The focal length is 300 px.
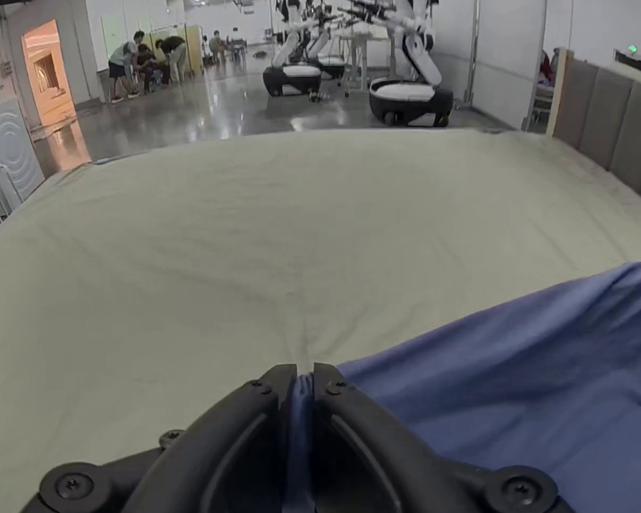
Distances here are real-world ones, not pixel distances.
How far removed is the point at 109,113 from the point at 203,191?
537.6 cm

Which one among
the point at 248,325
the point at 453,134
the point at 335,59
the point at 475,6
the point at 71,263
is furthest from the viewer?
the point at 335,59

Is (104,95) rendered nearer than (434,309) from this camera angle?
No

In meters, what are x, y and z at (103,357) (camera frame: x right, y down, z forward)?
(-0.265, 0.130, 0.299)

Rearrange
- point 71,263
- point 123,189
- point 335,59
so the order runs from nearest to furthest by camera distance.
point 71,263
point 123,189
point 335,59

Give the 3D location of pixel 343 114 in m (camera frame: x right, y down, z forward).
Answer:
(0.230, -1.353, 2.693)

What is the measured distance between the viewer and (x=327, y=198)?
57.6cm

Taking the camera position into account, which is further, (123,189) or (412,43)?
(412,43)

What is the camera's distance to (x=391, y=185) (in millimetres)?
611

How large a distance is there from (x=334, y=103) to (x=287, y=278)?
3.15 m

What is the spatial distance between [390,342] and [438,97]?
2.48m

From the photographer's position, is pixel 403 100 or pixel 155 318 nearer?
pixel 155 318

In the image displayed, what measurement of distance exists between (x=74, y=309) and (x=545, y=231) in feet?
2.71

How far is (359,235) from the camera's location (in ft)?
1.58

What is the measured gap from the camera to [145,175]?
0.70m

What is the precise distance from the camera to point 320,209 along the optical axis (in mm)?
541

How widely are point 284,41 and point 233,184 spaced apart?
11.485 feet

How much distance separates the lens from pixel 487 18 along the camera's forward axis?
7.000 feet

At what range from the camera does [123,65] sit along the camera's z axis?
4.45 meters

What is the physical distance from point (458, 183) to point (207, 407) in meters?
0.64

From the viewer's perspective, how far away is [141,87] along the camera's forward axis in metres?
4.93

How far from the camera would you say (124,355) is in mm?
304

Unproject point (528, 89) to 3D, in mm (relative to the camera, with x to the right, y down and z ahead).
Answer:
(1882, -1442, 2015)
